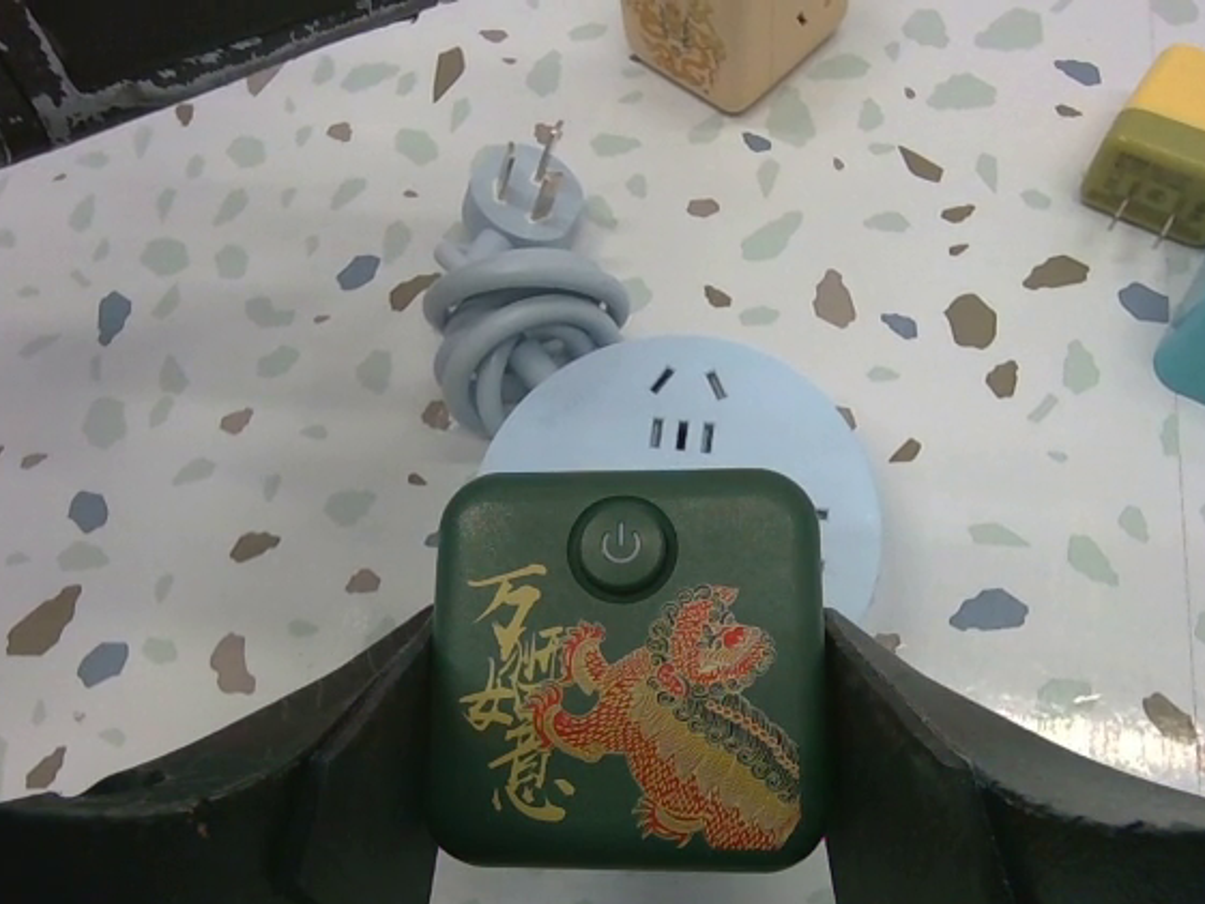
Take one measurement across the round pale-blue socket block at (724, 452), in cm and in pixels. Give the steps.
Physical span ≈ 9.0 cm
Endpoints: (543, 382), (881, 514)
Span in pixels = √((881 - 543)² + (514 - 382)²) = 363 px
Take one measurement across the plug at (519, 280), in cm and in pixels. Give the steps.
Physical span ≈ 4.6 cm
Endpoints: (426, 317), (582, 256)
Span in pixels = √((582 - 426)² + (317 - 256)²) = 168 px
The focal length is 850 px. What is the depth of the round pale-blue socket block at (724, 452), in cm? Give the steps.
Distance = focal length · physical span / span in pixels = 850 · 9.0 / 363 = 21.1 cm
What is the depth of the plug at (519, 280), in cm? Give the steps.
Distance = focal length · physical span / span in pixels = 850 · 4.6 / 168 = 23.3 cm
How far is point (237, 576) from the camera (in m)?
0.25
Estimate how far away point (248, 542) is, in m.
0.25
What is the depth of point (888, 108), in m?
0.28
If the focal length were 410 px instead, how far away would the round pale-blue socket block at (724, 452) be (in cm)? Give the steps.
Distance = focal length · physical span / span in pixels = 410 · 9.0 / 363 = 10.2 cm
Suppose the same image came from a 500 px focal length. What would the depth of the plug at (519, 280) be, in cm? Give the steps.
Distance = focal length · physical span / span in pixels = 500 · 4.6 / 168 = 13.7 cm
